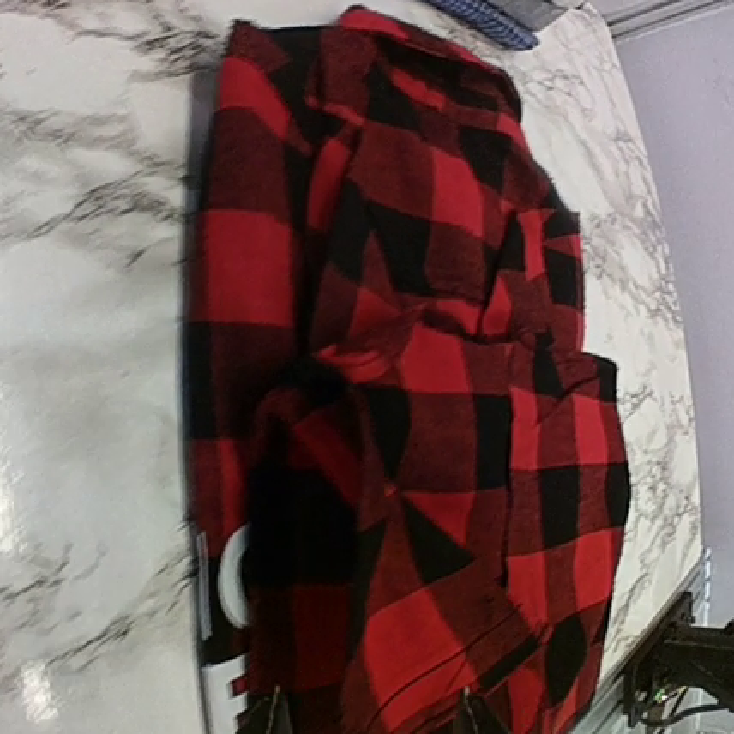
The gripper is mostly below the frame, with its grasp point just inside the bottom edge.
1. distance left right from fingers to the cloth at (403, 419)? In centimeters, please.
1.1 cm right to line up with the cloth at (403, 419).
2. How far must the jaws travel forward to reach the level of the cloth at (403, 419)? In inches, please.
4.6 in.
